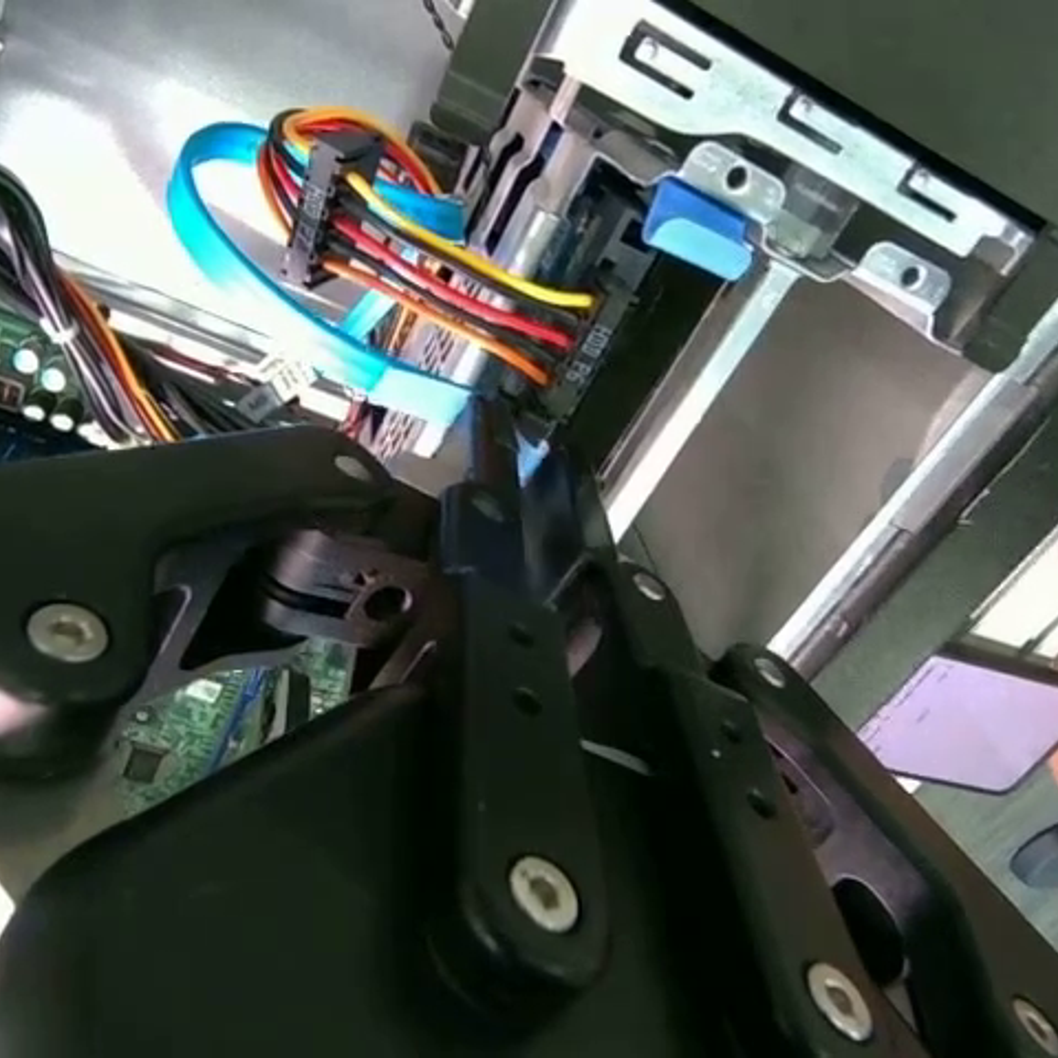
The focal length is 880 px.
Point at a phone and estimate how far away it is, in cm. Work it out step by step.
Position in the image: (979, 717)
Edge pixels: (917, 779), (1032, 664)
Apparent size = √((1032 − 917)² + (779 − 664)²) = 163 px
True size ≈ 8.1 cm
Depth = focal length × true size ÷ apparent size = 880 × 8.1 ÷ 163 = 43.7 cm
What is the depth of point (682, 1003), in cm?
6.9
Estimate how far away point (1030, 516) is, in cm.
15.2
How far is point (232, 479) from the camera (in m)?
0.096
